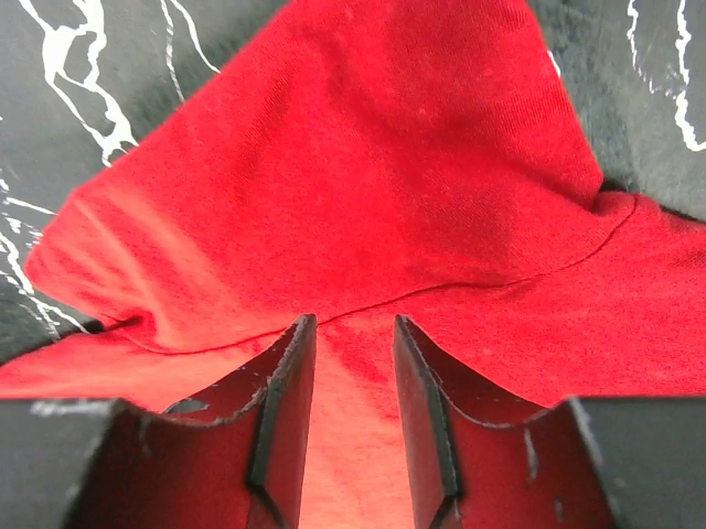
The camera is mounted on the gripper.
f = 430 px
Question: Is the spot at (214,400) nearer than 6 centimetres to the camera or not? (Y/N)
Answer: N.

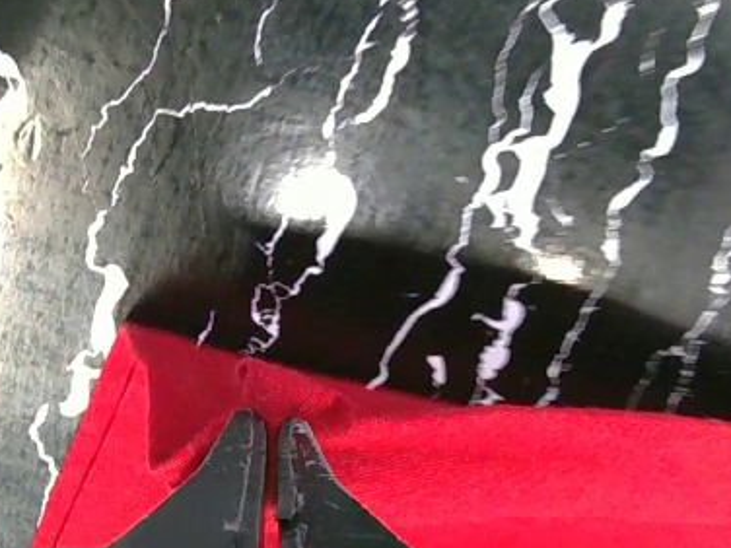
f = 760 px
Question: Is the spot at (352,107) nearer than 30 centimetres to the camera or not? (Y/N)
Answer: Y.

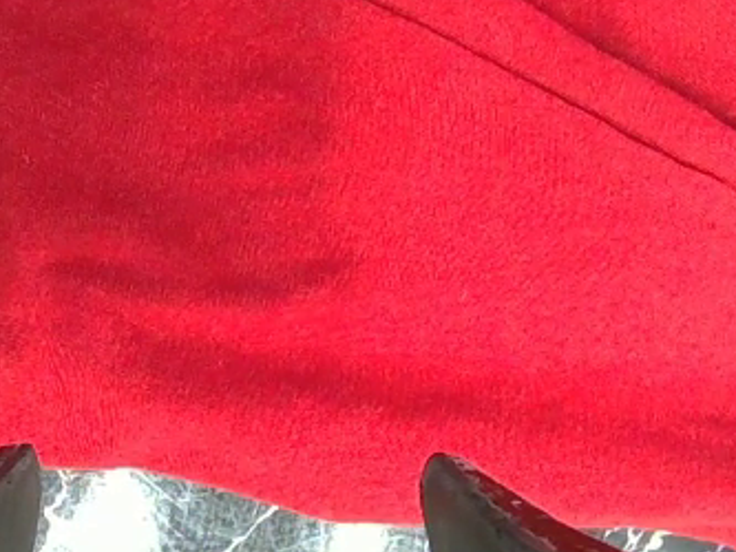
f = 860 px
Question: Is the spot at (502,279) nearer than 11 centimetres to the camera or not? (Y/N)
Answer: N.

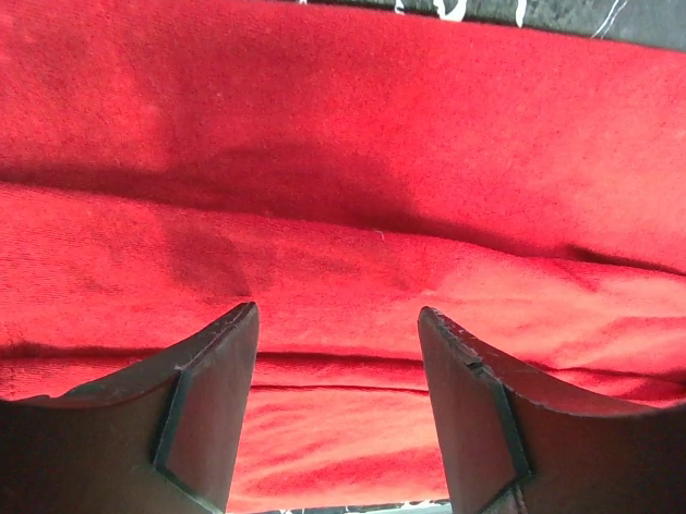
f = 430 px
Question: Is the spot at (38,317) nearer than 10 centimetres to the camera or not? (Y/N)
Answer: N.

